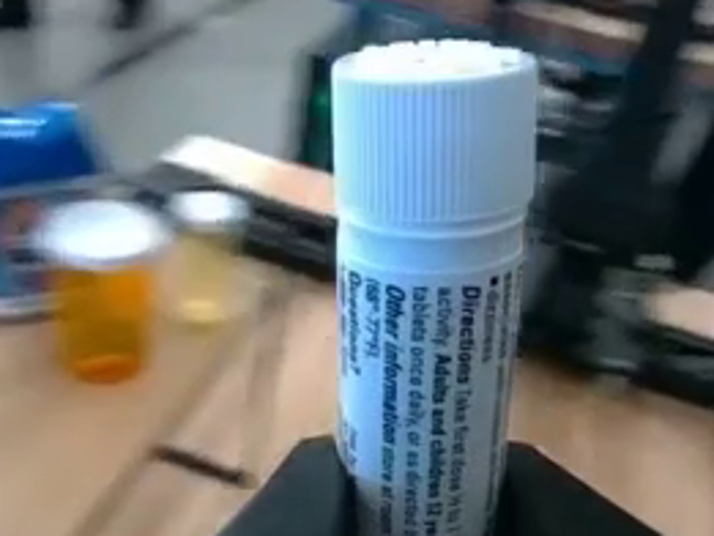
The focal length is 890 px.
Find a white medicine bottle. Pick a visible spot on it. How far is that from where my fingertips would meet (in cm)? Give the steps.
Where the fingertips would meet: pixel (435, 487), depth ≈ 11.0 cm
White medicine bottle: pixel (428, 326), depth ≈ 8.5 cm
Forward = object depth − fingertip depth = 8.5 − 11.0 = -2.5 cm
Right of the fingertips ≈ -0.3 cm
Down from the fingertips ≈ -2.0 cm
Distance = √(forward² + right² + down²) = √((-2.5)² + (-0.3)² + (-2.0)²) = 3.2 cm
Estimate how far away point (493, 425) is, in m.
0.093
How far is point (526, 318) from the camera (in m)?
0.698
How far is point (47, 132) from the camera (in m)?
0.362
